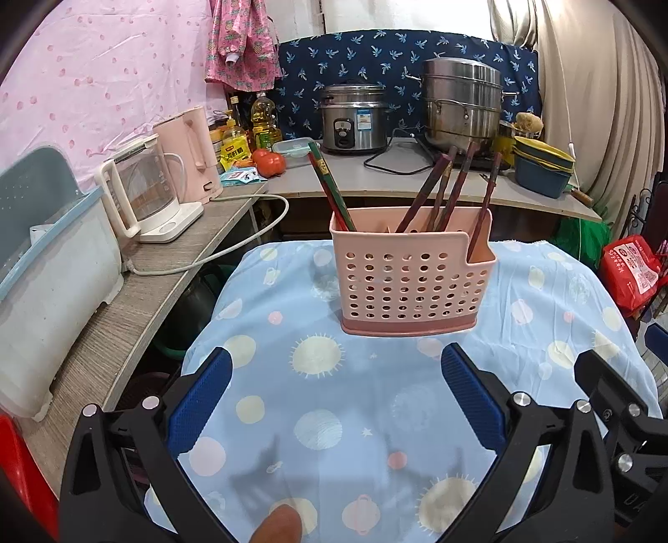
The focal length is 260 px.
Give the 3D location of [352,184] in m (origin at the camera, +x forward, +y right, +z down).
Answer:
(0.636, 0.045, -0.223)

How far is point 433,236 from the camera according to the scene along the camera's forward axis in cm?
22.8

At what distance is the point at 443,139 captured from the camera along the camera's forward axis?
2.280ft

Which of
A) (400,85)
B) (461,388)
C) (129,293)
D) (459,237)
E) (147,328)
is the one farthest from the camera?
(400,85)

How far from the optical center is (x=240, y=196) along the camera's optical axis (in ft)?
1.84

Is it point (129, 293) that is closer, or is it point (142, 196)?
point (129, 293)

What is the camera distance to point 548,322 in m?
0.28

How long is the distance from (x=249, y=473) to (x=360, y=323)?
0.22m

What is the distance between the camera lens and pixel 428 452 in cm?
19.6

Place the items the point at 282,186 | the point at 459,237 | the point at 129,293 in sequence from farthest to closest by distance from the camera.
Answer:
the point at 282,186, the point at 129,293, the point at 459,237

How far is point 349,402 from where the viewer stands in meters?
0.25

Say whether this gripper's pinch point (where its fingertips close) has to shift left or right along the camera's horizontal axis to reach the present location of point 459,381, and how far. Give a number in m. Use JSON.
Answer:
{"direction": "right", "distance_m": 0.049}

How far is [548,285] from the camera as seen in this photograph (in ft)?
1.05

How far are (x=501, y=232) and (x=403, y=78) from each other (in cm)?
74.4

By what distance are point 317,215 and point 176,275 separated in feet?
1.69

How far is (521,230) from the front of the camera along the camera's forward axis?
69.8 centimetres

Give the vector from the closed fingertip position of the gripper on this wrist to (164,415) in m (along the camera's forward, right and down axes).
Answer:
(-0.073, -0.053, 0.010)

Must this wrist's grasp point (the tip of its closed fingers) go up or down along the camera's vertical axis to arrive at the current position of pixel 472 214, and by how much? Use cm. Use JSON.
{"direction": "up", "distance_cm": 10.3}

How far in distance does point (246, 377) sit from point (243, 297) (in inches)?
5.26

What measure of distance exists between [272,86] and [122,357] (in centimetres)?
107.9

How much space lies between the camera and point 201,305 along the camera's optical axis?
559mm

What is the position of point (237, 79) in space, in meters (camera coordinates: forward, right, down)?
(0.807, -0.410, -0.810)

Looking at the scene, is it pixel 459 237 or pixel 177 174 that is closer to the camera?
pixel 459 237

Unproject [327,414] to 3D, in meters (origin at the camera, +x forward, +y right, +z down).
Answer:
(0.243, -0.007, 0.153)

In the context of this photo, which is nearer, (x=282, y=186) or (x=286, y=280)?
(x=286, y=280)

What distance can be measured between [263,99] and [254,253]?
69.4 cm

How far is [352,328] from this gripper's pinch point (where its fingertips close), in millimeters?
200
